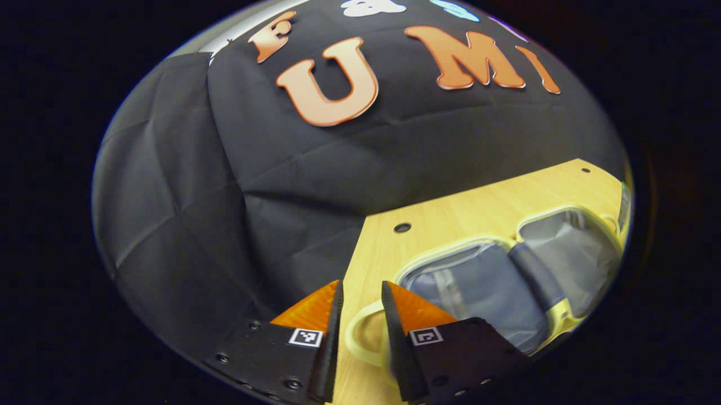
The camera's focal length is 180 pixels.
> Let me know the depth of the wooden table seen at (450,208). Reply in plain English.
It's 0.543m away.
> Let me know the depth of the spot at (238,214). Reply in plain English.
It's 0.592m away.
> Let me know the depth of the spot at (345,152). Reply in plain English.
It's 0.571m away.
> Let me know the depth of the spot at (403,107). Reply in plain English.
It's 0.456m away.
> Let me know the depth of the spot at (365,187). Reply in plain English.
It's 0.636m away.
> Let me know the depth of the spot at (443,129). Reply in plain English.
It's 0.472m away.
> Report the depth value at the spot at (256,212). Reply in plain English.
0.632m or so.
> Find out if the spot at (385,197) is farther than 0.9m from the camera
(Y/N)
N
